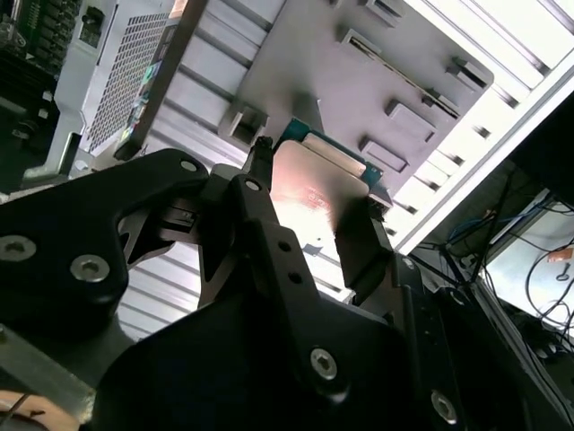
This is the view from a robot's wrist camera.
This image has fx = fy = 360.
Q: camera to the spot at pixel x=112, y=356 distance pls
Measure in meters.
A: around 0.062 meters
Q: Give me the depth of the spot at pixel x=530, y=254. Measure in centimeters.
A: around 136.9 centimeters
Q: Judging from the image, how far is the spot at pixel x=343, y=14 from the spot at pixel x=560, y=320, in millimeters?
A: around 1838 millimeters
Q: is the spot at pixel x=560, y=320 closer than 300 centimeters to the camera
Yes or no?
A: yes
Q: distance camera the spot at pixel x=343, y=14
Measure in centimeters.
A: around 33.1 centimeters
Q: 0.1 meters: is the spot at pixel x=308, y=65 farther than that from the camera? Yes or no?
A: yes
